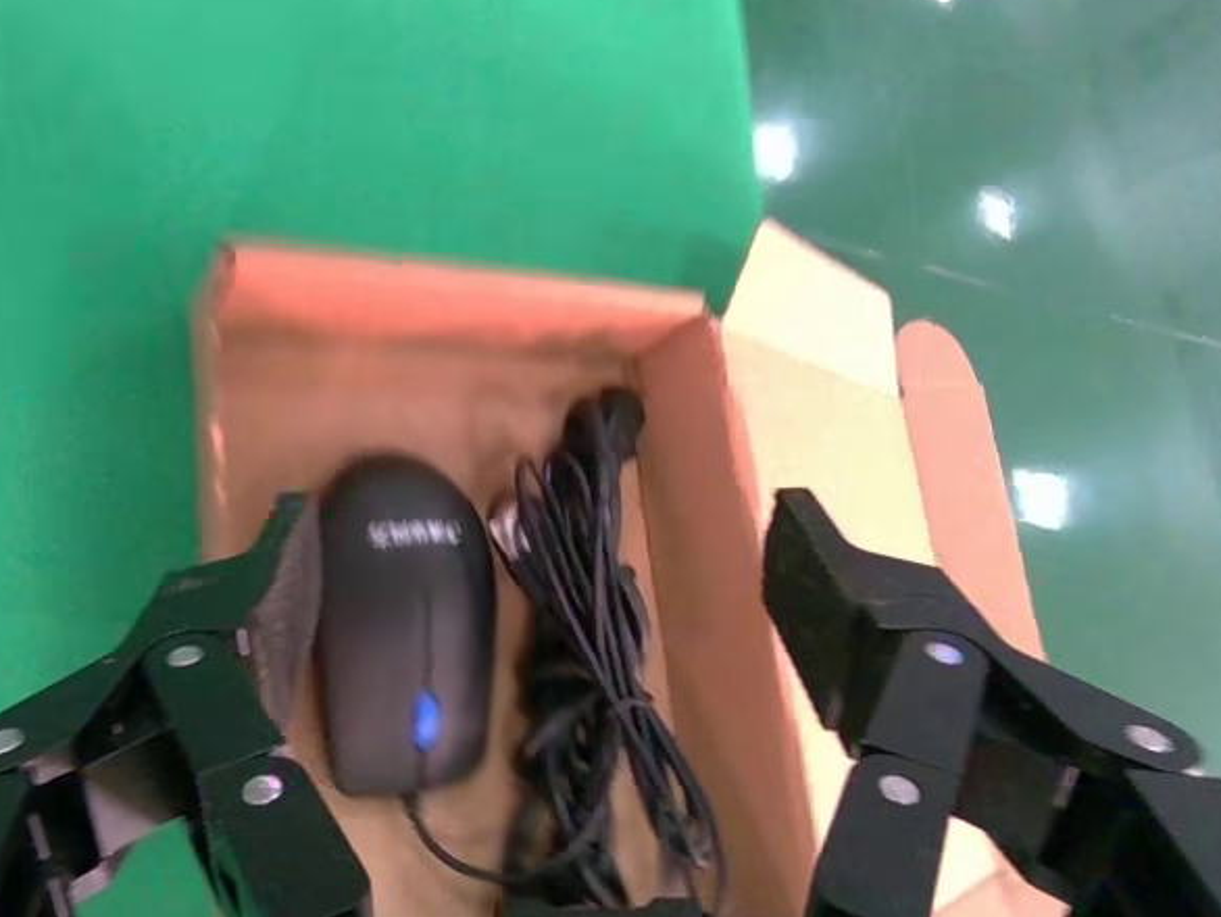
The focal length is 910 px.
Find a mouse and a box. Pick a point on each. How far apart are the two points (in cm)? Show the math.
Mouse: at (409, 584), depth ≈ 28.3 cm
Box: at (365, 351), depth ≈ 32.5 cm
Difference across the image ≈ 8.2 cm
Depth difference = 32.5 - 28.3 = 4.2 cm
Distance = √(difference across the image² + depth difference²) = √(8.2² + 4.2²) = 9.2 cm
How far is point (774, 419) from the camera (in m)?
0.390
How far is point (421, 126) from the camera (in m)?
0.366
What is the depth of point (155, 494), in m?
0.279
